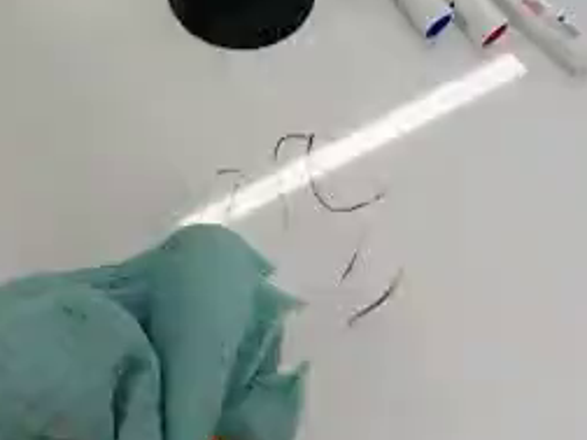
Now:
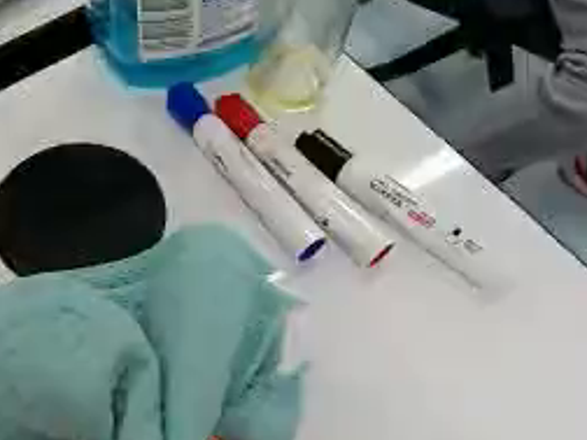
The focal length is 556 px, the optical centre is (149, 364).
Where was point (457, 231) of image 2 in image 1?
[561, 18]
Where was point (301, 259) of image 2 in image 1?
[428, 36]
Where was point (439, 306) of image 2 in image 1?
[535, 83]
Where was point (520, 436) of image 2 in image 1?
[585, 186]
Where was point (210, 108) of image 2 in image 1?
out of view
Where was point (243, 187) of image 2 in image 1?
out of view
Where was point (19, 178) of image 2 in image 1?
out of view
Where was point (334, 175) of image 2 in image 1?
out of view
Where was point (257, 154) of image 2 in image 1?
out of view
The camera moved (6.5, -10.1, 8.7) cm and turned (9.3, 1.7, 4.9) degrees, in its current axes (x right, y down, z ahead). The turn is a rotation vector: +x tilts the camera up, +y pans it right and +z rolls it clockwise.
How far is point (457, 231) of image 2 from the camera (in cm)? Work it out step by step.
Match in image 1: (561, 18)
Lens distortion: too large to triangulate
Estimated depth: about 26.7 cm
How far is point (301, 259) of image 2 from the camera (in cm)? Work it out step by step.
Match in image 1: (428, 36)
Lens distortion: small
Without the rotation = (428, 36) rotated by (-9.3, -1.7, -4.9) degrees = (364, 132)
Parallax in y = 132 - 259 = -127 px
Pixels from centre = 132 - 364 = -232 px
Depth = (focal length * move down - pixels from centre * move ahead) / parallax = (556 * (-10.1) - (-232) * 8.7) / (-127) = (-5615.6 - (-2018.4)) / (-127) = -3597.2 / (-127) = 28.3 cm
